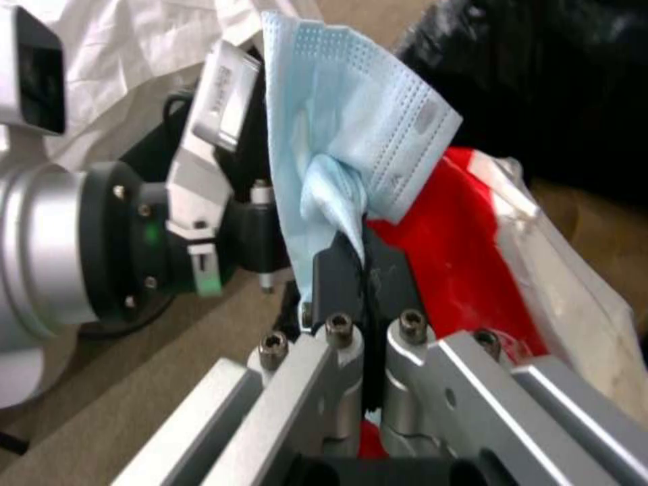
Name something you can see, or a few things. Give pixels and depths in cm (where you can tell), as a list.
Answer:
- bluish tissue [344, 128]: 11.9 cm
- red wrapper [460, 270]

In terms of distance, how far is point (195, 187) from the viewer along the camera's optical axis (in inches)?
6.83

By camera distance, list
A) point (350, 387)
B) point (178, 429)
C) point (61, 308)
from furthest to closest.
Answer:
1. point (61, 308)
2. point (350, 387)
3. point (178, 429)

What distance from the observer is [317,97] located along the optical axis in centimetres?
11.7

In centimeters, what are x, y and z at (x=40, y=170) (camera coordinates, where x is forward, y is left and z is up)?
(16.8, 14.4, 2.9)

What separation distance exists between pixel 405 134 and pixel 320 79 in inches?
1.28

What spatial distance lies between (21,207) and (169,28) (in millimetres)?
426

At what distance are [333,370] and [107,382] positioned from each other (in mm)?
1002

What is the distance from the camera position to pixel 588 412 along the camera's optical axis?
63mm

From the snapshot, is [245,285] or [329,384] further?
[245,285]

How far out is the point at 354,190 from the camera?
0.122 m

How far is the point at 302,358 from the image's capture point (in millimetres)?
77

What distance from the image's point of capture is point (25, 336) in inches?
6.48

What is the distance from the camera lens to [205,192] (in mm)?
174

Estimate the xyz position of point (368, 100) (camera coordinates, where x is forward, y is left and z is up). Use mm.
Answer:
(114, -16, 38)

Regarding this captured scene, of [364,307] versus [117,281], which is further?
[117,281]

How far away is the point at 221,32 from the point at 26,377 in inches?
17.64

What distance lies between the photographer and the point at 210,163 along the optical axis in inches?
7.08
